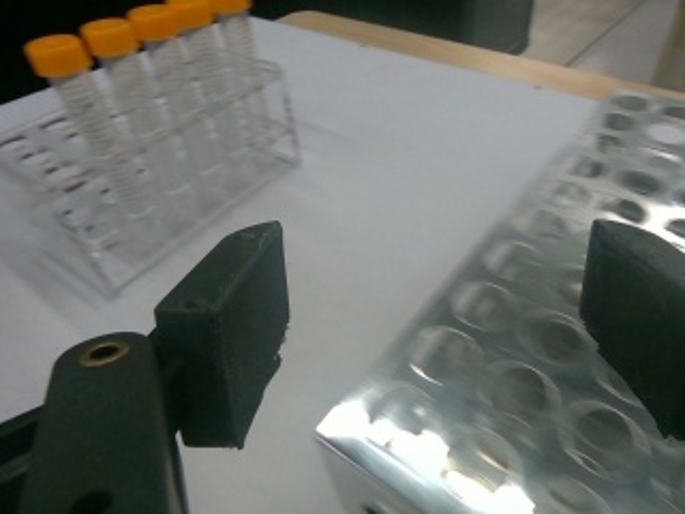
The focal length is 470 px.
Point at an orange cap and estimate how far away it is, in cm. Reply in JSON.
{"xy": [56, 54], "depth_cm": 19.9}
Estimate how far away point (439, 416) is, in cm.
12.6
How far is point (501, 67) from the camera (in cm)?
49.3
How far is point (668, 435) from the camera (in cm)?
7.8
